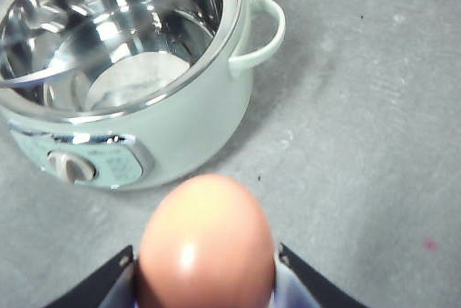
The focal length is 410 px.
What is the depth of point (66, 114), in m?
0.303
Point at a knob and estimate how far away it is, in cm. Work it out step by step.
Location: (72, 168)
Edges: (50, 164), (95, 173)
Apparent size = √((95 - 50)² + (173 - 164)²) = 46 px
Real size ≈ 3.9 cm
Depth = focal length × real size / apparent size = 410 × 3.9 / 46 = 34.8 cm
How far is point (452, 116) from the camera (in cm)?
41.1
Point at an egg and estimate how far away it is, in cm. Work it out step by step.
Location: (207, 248)
Edges: (137, 269), (273, 269)
Apparent size = 273 - 137 = 136 px
Real size ≈ 3.9 cm
Depth = focal length × real size / apparent size = 410 × 3.9 / 136 = 11.8 cm
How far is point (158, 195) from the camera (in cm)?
41.5
